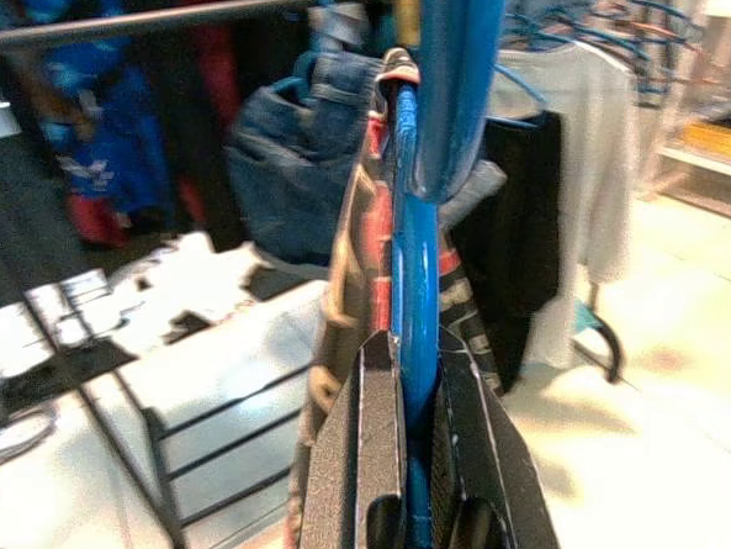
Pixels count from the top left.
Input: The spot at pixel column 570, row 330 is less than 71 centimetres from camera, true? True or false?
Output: false
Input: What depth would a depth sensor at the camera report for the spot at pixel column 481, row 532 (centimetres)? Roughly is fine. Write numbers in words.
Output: six centimetres
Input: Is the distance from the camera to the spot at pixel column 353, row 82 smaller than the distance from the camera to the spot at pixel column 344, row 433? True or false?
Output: false
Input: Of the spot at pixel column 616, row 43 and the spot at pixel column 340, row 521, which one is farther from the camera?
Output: the spot at pixel column 616, row 43
